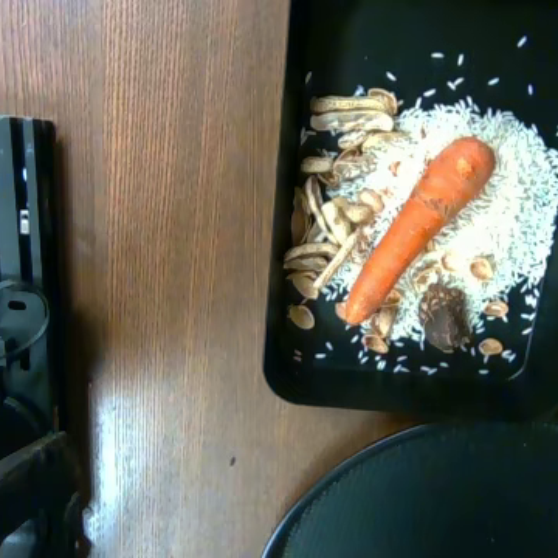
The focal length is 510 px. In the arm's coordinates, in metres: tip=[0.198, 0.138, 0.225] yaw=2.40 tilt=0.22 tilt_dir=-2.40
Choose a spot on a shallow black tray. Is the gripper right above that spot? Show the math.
Shallow black tray: pixel (358, 39)
Where the gripper would land: (319, 248)
Gap right in the image ~ 0.023 m
Gap up in the image ~ 0.126 m
Image right, in the arm's axes = (cos(yaw), sin(yaw)) = (cos(2.40), sin(2.40)) = (-0.737, 0.675)
Image up, in the arm's axes = (-sin(yaw), cos(yaw)) = (-0.675, -0.737)
Move = gap right * image right + gap up * image up = 0.023 * (-0.737, 0.675) + 0.126 * (-0.675, -0.737) = (-0.102, -0.077) m
New position = tip + move = (0.198, 0.138) + (-0.102, -0.077) = (0.096, 0.061) m
Distance to move = sqrt((-0.102)**2 + (-0.077)**2) = 0.128 m
Lined up (within 0.02 m)? 0.128 >= 0.02, so no
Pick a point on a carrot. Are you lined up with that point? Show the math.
Carrot: pixel (454, 179)
Where the gripper would land: (319, 248)
Gap right in the image ~ 0.078 m
Gap up in the image ~ 0.045 m
Image right, in the arm's axes = (cos(yaw), sin(yaw)) = (cos(2.40), sin(2.40)) = (-0.737, 0.675)
Image up, in the arm's axes = (-sin(yaw), cos(yaw)) = (-0.675, -0.737)
Move = gap right * image right + gap up * image up = 0.078 * (-0.737, 0.675) + 0.045 * (-0.675, -0.737) = (-0.088, 0.019) m
New position = tip + move = (0.198, 0.138) + (-0.088, 0.019) = (0.110, 0.157) m
Distance to move = sqrt((-0.088)**2 + 0.019**2) = 0.090 m
Lined up (within 0.02 m)? 0.090 >= 0.02, so no
